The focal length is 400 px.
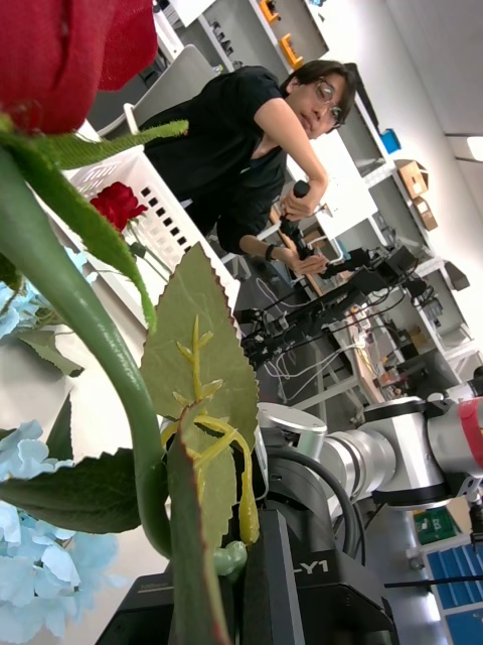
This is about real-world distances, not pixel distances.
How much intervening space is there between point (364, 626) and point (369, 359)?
3149 millimetres

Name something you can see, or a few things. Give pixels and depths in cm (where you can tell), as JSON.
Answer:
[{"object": "bloom", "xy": [59, 49]}, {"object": "rose", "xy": [119, 205], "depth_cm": 72.5}, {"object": "large leaf", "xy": [196, 354]}]

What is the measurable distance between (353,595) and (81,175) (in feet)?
2.20

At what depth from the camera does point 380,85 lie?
4.30 m

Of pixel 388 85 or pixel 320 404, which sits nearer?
pixel 320 404

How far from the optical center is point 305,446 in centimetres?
30.5

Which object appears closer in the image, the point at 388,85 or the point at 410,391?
the point at 410,391

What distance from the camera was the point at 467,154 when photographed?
4504 millimetres

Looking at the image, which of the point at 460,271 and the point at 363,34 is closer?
the point at 363,34

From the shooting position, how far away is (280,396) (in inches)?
128.47

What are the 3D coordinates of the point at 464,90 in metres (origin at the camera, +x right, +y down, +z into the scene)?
(2.325, -2.407, 4.033)

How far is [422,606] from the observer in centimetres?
378.9

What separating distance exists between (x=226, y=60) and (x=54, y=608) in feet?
15.59

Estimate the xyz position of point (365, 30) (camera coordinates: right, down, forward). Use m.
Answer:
(1.333, -3.083, 4.115)

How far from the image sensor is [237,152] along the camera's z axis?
1191 mm

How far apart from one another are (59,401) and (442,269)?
5162 millimetres

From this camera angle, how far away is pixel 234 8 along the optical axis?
3.90 m

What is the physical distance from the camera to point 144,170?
808 mm
